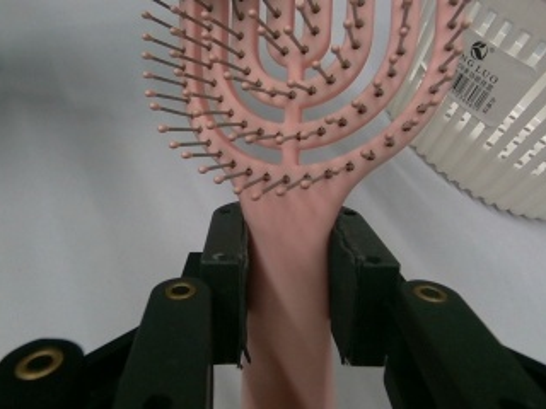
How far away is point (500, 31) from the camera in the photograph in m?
0.153

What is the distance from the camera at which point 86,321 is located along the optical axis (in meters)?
0.144

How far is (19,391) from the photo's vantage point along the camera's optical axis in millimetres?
50

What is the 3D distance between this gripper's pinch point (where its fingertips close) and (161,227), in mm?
81

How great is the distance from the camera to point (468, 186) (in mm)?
203

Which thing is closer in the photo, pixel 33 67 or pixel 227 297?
pixel 227 297

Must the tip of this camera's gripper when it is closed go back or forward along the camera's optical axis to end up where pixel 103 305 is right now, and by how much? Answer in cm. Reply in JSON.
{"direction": "forward", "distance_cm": 3.6}

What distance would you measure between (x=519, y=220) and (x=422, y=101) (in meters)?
0.153

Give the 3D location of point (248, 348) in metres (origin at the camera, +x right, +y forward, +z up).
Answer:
(-0.006, 0.091, -0.036)

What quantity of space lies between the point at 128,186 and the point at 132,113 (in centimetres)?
5.4

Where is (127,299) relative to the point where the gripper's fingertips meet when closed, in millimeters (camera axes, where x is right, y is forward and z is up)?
(-62, 39, -31)

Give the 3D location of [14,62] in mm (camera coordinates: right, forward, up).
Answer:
(-166, 225, 92)

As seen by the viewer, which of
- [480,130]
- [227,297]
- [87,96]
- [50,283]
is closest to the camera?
[227,297]

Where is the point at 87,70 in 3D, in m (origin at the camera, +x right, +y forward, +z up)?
(-0.118, 0.228, 0.086)

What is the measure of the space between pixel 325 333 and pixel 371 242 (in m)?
0.025

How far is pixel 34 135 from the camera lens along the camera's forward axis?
194mm

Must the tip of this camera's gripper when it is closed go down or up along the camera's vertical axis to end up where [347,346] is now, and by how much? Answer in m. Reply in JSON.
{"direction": "down", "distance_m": 0.022}

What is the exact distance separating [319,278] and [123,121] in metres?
0.165

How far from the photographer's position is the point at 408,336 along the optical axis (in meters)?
0.067

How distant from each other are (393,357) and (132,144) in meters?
0.172

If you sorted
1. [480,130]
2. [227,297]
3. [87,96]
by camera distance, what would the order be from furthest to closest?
[87,96], [480,130], [227,297]

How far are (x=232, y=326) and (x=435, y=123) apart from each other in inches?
6.51

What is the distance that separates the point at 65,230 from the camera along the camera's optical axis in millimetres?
165

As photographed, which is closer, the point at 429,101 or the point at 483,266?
the point at 429,101

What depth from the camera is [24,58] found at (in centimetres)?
22.7

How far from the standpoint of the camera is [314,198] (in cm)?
8.8

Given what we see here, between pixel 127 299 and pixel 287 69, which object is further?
pixel 127 299
